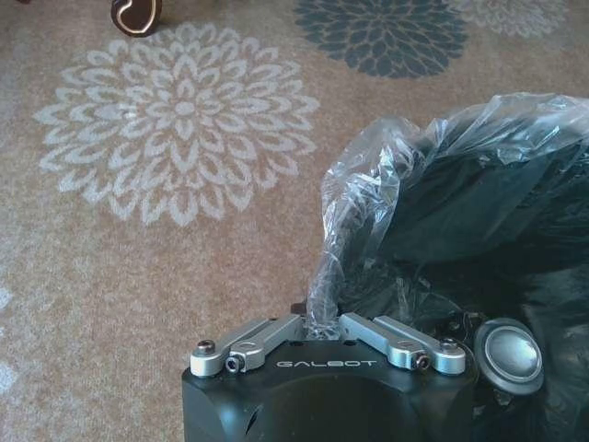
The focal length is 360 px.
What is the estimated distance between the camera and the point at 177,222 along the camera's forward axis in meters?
0.51

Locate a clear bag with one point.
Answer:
[368,184]

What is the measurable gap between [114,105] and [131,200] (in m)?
0.19

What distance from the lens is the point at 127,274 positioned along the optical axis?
0.47 m

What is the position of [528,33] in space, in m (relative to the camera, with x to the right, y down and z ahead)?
(0.518, -0.430, 0.801)

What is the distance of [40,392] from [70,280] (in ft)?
0.43

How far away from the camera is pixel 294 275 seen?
492 mm

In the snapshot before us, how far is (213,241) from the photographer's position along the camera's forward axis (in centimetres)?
50.2

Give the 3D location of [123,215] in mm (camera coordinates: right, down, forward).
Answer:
(-241, -15, 505)

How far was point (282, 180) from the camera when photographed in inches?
22.05

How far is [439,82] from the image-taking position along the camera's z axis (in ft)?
2.30

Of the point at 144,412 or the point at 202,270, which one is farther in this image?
the point at 202,270

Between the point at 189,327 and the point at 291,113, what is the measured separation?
1.263ft

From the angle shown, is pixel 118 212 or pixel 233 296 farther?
pixel 118 212

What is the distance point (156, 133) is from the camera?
57.8cm

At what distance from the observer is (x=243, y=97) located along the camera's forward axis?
631mm

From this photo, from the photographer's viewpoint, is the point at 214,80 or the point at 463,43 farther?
the point at 463,43

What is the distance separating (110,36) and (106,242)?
1.403 ft
